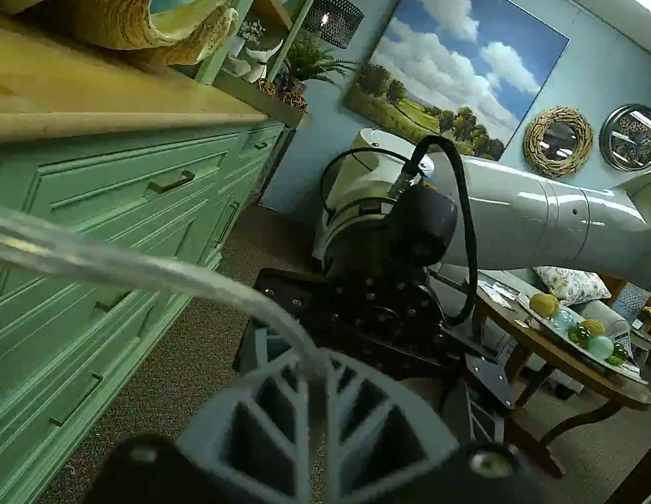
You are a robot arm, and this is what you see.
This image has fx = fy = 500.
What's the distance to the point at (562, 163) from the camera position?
145.0 inches.
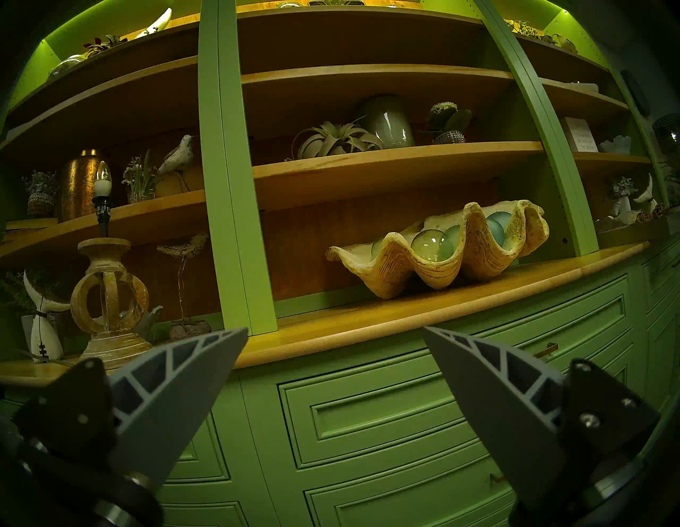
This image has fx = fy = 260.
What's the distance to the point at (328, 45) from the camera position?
29.5 inches.
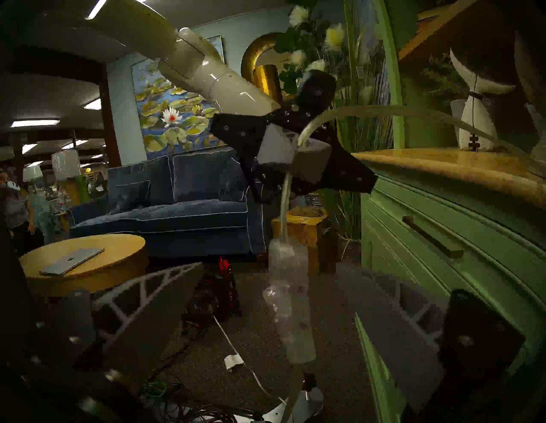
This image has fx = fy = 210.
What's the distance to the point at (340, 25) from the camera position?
29.5 inches.
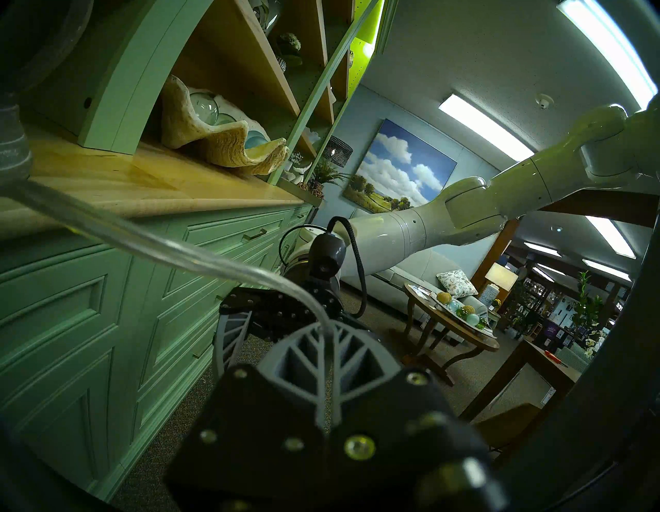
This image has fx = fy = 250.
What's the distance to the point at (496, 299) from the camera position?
134.4 inches.
